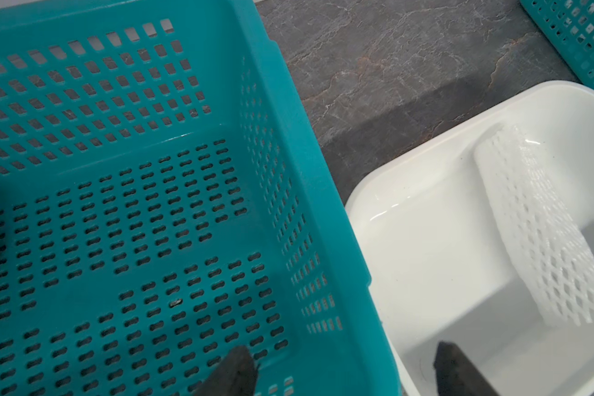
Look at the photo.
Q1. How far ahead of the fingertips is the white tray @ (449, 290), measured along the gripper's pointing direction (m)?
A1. 0.121 meters.

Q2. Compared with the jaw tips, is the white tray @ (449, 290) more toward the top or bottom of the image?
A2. Top.

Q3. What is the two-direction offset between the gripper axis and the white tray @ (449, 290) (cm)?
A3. 8.8 centimeters to the right, then 9.0 centimeters down.

